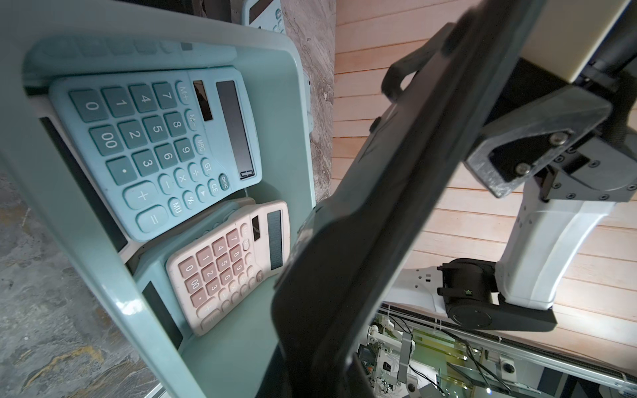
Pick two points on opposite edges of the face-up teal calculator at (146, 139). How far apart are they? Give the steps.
Real size ≈ 14.7 cm
Edge pixels: (86, 168), (246, 93)
Size in the image = √((246 − 86)² + (168 − 93)²) = 177 px
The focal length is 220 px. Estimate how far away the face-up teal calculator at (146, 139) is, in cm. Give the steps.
Depth = focal length × real size ÷ size in the image = 220 × 14.7 ÷ 177 = 18.3 cm
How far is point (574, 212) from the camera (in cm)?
23.3
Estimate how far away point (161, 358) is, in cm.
12.4
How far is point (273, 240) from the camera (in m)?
0.300
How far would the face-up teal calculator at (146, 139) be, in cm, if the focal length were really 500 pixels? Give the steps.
Depth = focal length × real size ÷ size in the image = 500 × 14.7 ÷ 177 = 41.5 cm
